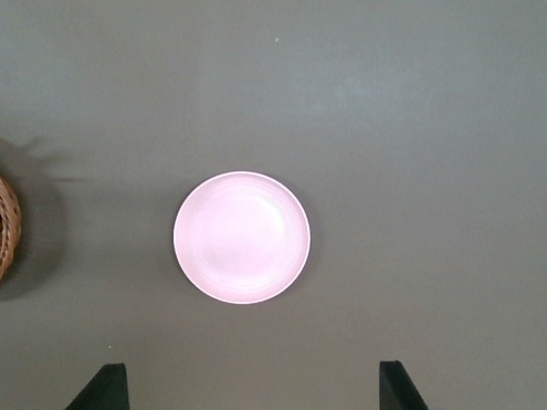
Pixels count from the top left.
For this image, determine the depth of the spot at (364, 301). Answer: 65.7 cm
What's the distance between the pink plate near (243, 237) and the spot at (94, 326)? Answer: 27.4 cm
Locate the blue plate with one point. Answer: no blue plate in view
